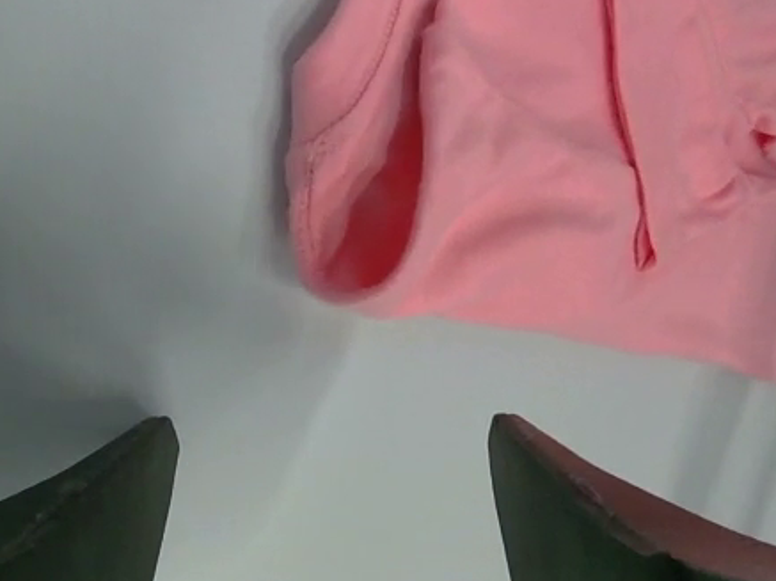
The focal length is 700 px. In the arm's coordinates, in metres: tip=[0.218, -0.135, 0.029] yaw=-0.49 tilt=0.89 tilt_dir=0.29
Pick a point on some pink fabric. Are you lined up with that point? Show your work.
Pink fabric: at (611, 132)
Spot straight below the gripper: (253, 397)
Offset right in the picture ≈ 0.146 m
Offset up in the picture ≈ 0.061 m
Picture right, in the arm's axes = (cos(yaw), sin(yaw)) = (cos(-0.49), sin(-0.49)) = (0.882, -0.471)
Picture up, in the arm's axes = (-sin(yaw), cos(yaw)) = (0.471, 0.882)
Move = offset right * picture right + offset up * picture up = 0.146 * (0.882, -0.471) + 0.061 * (0.471, 0.882) = (0.158, -0.015) m
Target = tip + move = (0.218, -0.135) + (0.158, -0.015) = (0.376, -0.150) m
Distance to move = sqrt(0.158^2 + (-0.015)^2) = 0.159 m
Lined up (within 0.02 m)? 0.159 >= 0.02, so no
